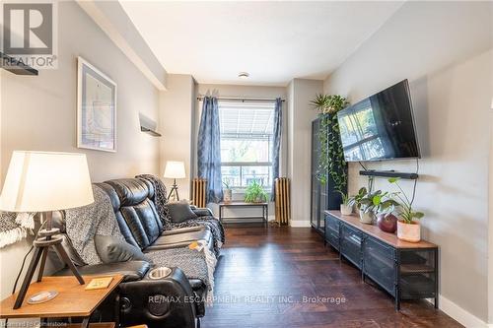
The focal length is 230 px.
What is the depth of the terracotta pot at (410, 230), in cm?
202.1
